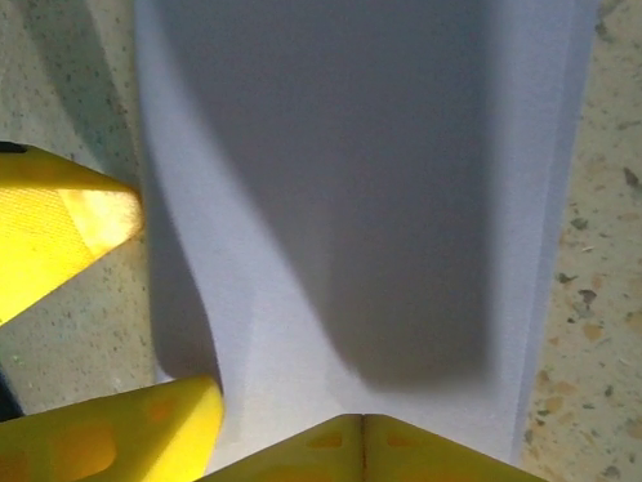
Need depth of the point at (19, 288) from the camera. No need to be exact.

Its depth is about 16cm.

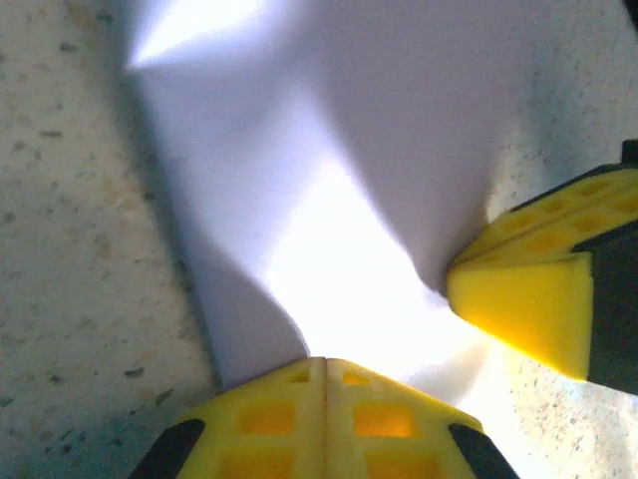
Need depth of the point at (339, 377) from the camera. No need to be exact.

Its depth is about 8cm.

